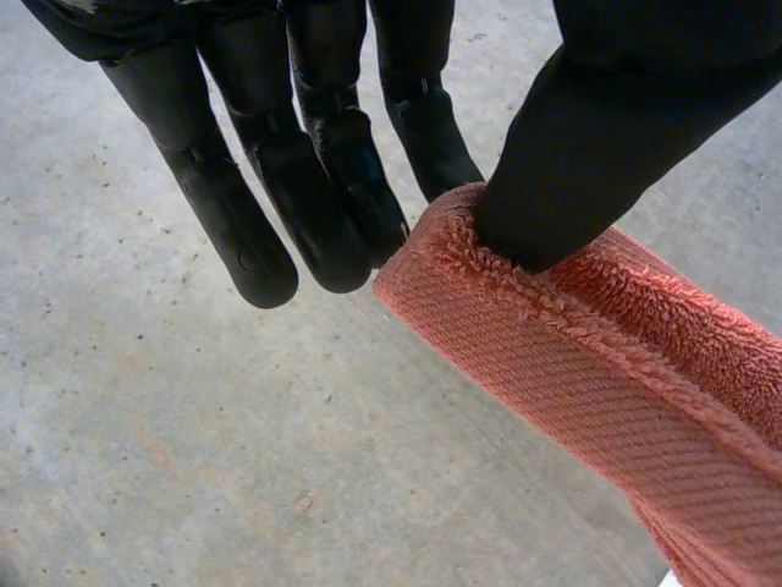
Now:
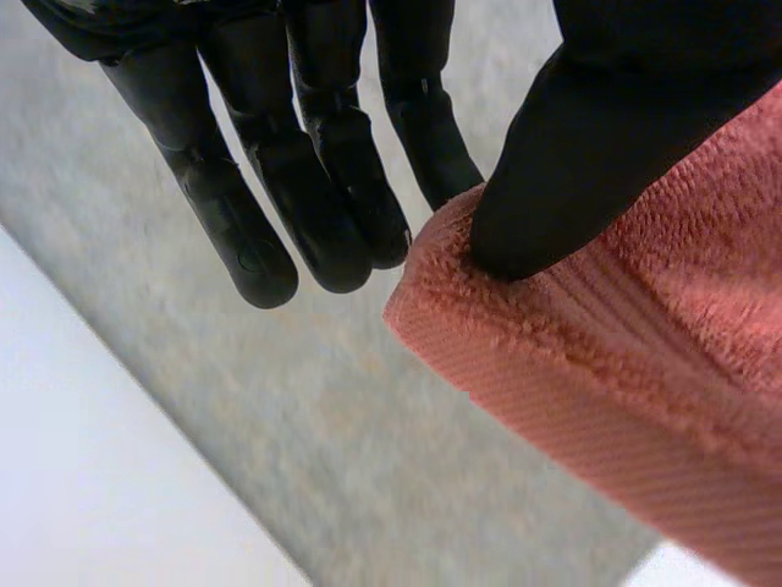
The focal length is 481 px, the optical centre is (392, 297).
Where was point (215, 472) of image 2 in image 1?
out of view
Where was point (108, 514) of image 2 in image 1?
out of view
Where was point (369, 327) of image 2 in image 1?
[260, 479]
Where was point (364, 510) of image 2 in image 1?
out of view
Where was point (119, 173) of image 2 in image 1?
[3, 303]
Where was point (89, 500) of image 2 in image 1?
out of view
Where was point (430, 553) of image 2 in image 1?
out of view
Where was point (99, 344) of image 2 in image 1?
out of view
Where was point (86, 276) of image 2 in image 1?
out of view
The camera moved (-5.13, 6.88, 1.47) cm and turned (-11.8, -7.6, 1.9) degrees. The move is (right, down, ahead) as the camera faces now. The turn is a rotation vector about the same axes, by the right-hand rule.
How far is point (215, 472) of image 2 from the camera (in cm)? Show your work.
Same point in image 1: out of view, so can't triangulate
Depth ≈ 66.4 cm
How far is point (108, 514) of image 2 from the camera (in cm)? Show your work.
Same point in image 1: out of view, so can't triangulate
Depth ≈ 46.0 cm
